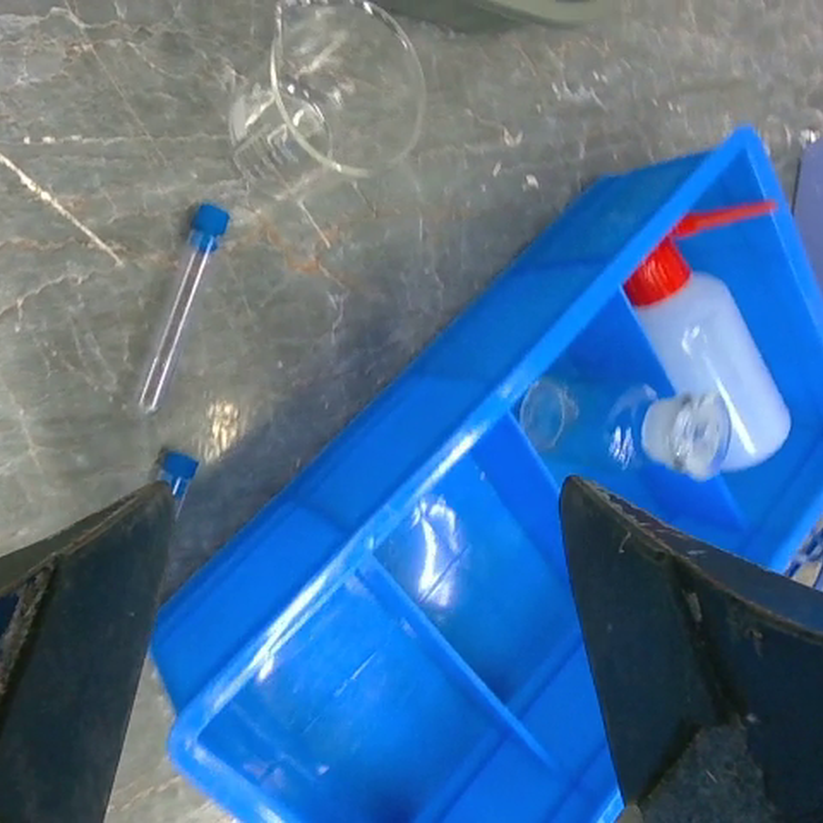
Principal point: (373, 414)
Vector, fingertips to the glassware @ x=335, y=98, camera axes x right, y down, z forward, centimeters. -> (-1.5, -15.7, 14.5)
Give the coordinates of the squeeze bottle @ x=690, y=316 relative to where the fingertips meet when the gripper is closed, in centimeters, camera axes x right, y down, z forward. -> (16.1, -6.8, 18.7)
